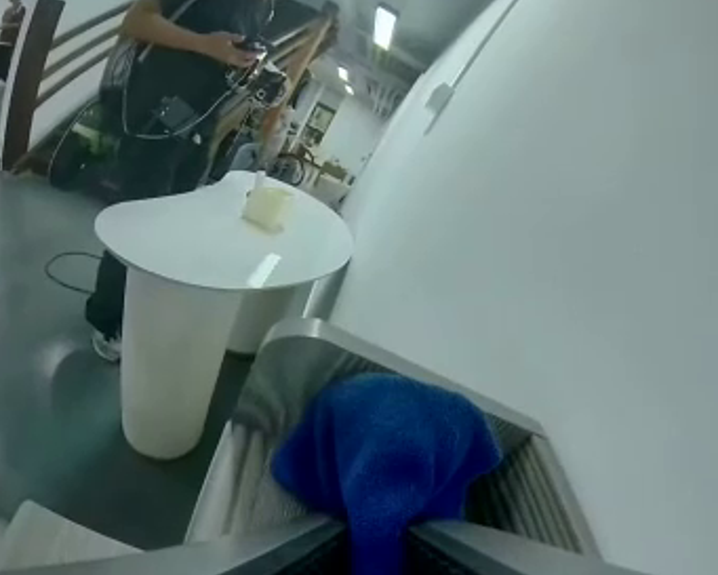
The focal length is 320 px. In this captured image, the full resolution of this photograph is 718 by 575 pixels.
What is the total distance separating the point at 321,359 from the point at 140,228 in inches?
27.46

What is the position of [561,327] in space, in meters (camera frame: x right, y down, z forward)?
(0.118, 0.019, 0.165)

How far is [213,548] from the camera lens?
0.187 ft

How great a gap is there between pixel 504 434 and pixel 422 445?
5.6 cm

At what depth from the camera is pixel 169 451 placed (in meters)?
0.843

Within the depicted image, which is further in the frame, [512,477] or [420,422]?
[512,477]

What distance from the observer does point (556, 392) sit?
0.466 ft

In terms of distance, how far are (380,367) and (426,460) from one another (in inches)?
1.45

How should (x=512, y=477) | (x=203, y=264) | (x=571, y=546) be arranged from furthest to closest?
(x=203, y=264) > (x=512, y=477) > (x=571, y=546)

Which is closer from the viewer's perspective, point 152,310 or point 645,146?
point 645,146

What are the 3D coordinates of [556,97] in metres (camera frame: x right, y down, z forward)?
(0.224, -0.235, 0.324)

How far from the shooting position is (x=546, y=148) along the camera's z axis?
0.292 meters

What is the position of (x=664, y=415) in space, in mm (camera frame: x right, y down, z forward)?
(119, 44, 85)

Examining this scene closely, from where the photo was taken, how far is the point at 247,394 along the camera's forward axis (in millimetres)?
120

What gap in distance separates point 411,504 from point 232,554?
0.054m

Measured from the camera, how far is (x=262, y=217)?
927mm

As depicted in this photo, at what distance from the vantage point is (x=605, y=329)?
13.5cm

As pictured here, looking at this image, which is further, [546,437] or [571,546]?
[546,437]

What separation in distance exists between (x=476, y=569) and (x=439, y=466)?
0.040m

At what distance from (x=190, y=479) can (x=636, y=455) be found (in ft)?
3.706

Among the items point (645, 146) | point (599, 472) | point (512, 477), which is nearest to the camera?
point (599, 472)

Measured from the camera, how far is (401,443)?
0.091 meters

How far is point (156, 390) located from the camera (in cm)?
75.0
